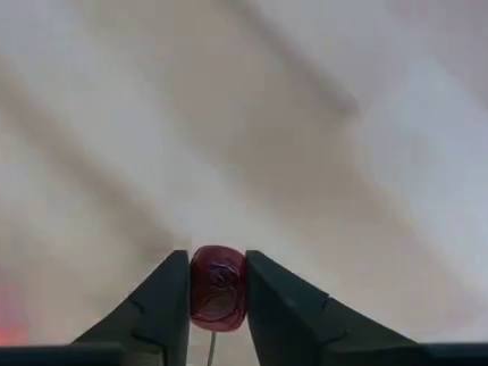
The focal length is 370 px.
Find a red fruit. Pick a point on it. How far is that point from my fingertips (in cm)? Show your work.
Where the fingertips would meet: at (226, 267), depth ≈ 10.9 cm
Red fruit: at (218, 302), depth ≈ 10.2 cm
Ahead = object depth − fingertip depth = 10.2 − 10.9 = -0.7 cm
Right of the fingertips ≈ -0.3 cm
Down from the fingertips ≈ 0.9 cm
Distance = √(ahead² + right² + down²) = √((-0.7)² + (-0.3)² + 0.9²) = 1.2 cm
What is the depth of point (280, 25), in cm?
13.8
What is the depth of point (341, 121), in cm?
14.2
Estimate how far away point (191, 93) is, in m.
0.153
